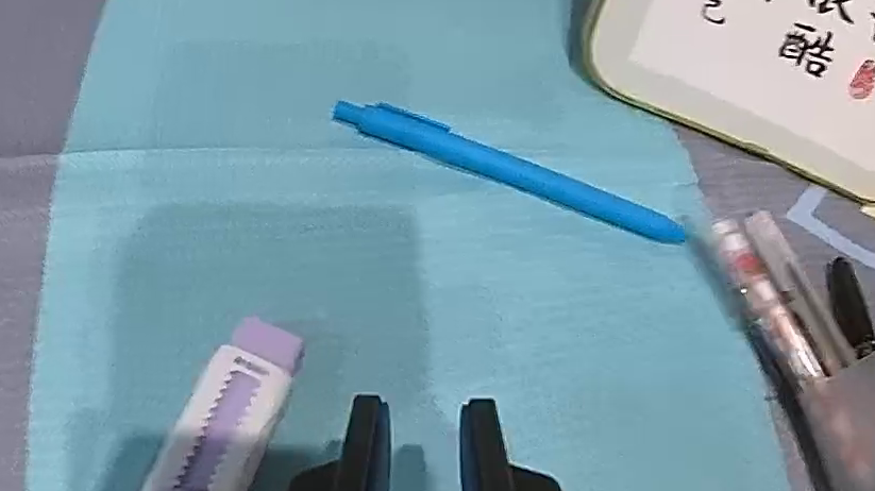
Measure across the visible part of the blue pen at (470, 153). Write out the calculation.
Actual size ~ 14.1 cm
Opposite edges: (337, 104), (685, 232)
Apparent size = sqrt((685 - 337)**2 + (232 - 104)**2) = 371 px
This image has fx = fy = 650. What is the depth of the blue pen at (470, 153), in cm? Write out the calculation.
Depth = focal length * actual size / apparent size = 650 * 14.1 / 371 = 24.7 cm
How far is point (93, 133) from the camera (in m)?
0.21
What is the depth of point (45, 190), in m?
0.20
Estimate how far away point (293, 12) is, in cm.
26.3
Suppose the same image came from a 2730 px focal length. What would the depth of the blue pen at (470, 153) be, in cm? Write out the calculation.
Depth = focal length * actual size / apparent size = 2730 * 14.1 / 371 = 103.8 cm
